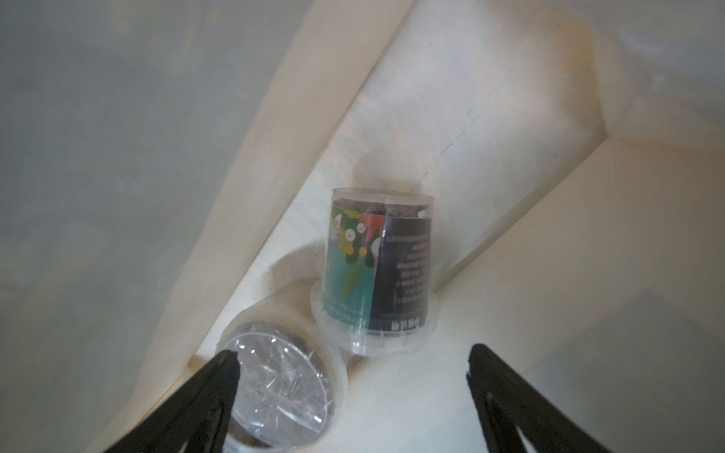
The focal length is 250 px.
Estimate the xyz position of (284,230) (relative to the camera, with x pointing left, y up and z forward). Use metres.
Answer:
(0.053, -0.007, 0.191)

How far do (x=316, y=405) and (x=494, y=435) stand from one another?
9.0 centimetres

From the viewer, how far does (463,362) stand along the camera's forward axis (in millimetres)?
154

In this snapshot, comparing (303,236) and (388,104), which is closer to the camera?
(388,104)

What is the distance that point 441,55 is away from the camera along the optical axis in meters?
0.137

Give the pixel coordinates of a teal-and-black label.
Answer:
(379, 271)

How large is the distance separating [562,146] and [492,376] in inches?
4.97

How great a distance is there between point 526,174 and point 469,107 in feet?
0.163

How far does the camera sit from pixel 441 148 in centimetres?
15.3

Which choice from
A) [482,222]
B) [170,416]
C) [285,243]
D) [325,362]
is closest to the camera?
[170,416]

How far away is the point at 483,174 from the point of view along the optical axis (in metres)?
0.155

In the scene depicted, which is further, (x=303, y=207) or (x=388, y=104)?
(x=303, y=207)

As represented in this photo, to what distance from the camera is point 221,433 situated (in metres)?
0.085

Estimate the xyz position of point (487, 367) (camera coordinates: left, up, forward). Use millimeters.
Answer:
(-44, -45, 83)

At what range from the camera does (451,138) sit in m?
0.150

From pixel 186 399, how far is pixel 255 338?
0.073 meters

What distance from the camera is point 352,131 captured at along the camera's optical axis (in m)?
0.159

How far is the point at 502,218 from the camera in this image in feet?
0.515
